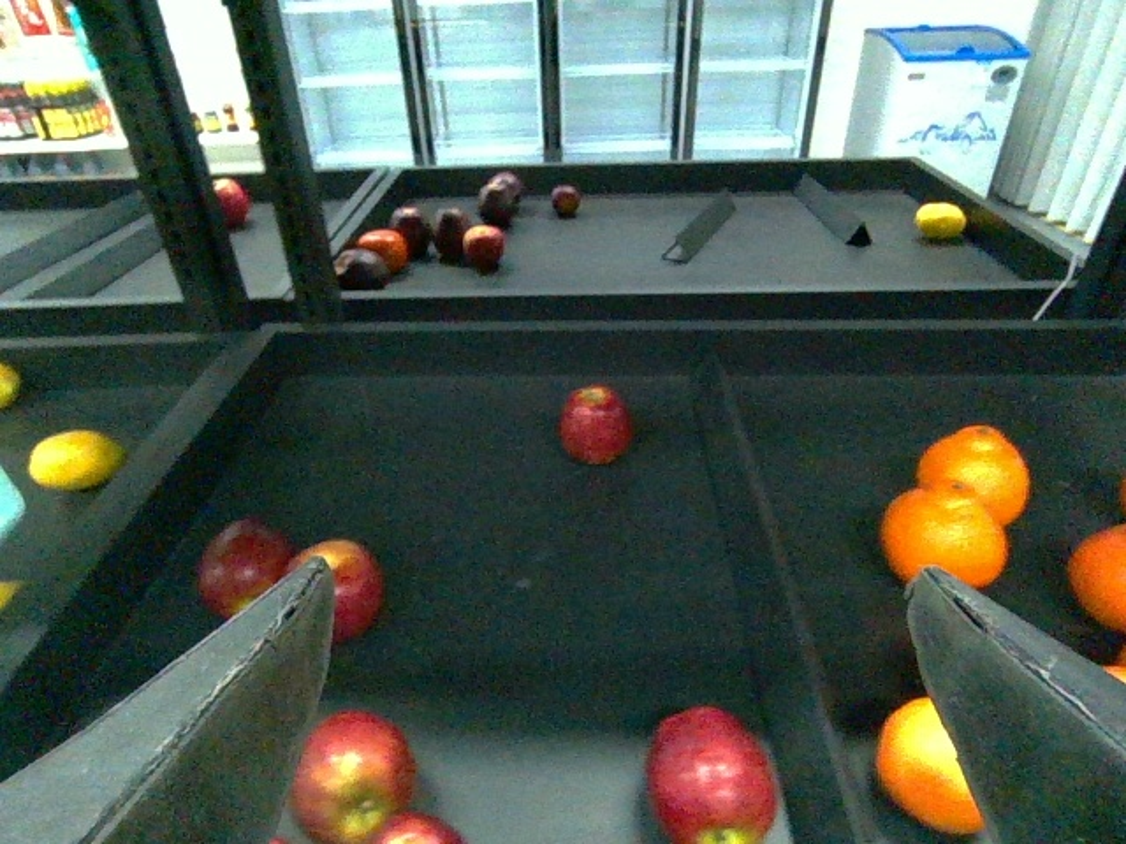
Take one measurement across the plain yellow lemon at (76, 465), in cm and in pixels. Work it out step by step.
True span: about 6.9 cm
Opposite edges: (76, 429), (76, 491)
Span in the image = 491 - 429 = 62 px
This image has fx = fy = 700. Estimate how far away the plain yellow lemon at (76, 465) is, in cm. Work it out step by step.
Depth = focal length * true span / span in the image = 700 * 6.9 / 62 = 77.9 cm
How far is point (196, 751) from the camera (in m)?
0.068
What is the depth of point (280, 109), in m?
0.825
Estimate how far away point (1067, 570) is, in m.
0.623
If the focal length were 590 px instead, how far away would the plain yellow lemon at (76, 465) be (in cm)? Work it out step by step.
Depth = focal length * true span / span in the image = 590 * 6.9 / 62 = 65.7 cm
